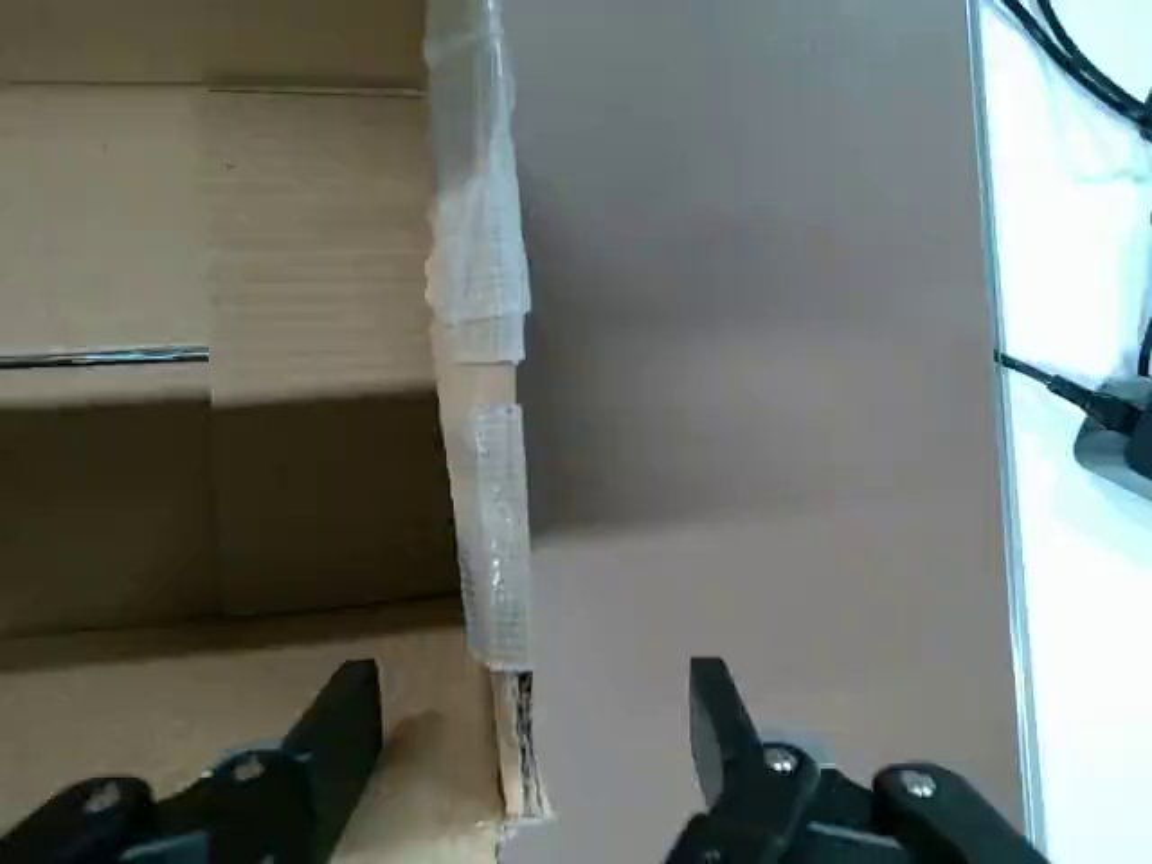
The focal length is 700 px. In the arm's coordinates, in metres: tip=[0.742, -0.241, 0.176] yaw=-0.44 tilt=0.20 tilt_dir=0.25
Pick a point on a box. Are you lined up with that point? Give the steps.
Box: at (270, 504)
Where the gripper would land: (540, 679)
Offset right in the image ≈ -0.100 m
Offset up in the image ≈ 0.028 m
Image right, in the arm's axes = (cos(yaw), sin(yaw)) = (cos(-0.44), sin(-0.44)) = (0.905, -0.426)
Image up, in the arm's axes = (-sin(yaw), cos(yaw)) = (0.426, 0.905)
Move = offset right * image right + offset up * image up = -0.100 * (0.905, -0.426) + 0.028 * (0.426, 0.905) = (-0.079, 0.068) m
Target = tip + move = (0.742, -0.241) + (-0.079, 0.068) = (0.663, -0.173) m
Distance to move = sqrt((-0.079)^2 + 0.068^2) = 0.104 m
Lined up (within 0.02 m)? 0.104 >= 0.02, so no
